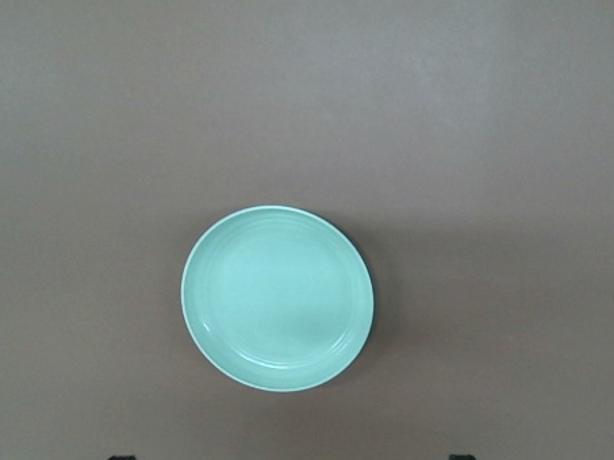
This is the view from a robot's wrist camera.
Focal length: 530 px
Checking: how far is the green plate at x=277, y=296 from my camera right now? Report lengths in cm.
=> about 55 centimetres
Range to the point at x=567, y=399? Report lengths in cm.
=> about 53 centimetres
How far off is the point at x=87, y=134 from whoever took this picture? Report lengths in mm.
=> about 555 millimetres
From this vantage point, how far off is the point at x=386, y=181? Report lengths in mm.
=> about 521 millimetres
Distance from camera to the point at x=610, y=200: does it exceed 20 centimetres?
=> yes
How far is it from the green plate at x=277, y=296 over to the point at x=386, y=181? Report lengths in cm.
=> about 16 centimetres
